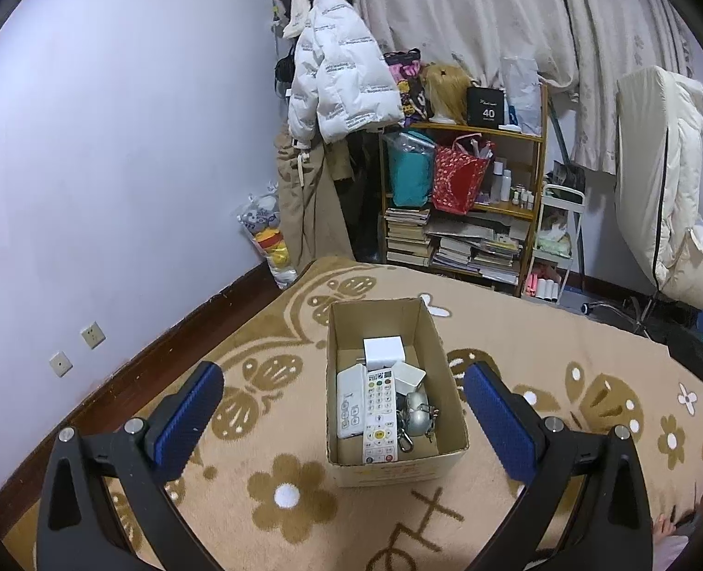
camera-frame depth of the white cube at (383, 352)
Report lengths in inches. 17.2 inches.
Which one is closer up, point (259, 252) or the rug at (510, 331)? That would be the rug at (510, 331).
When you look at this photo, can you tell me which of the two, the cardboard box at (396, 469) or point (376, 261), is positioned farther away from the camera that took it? My answer is point (376, 261).
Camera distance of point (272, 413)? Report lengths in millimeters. Around 397 millimeters.
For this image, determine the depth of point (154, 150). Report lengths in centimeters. The depth is 83.5 centimeters.
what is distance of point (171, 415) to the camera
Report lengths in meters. Approximately 0.068 meters.
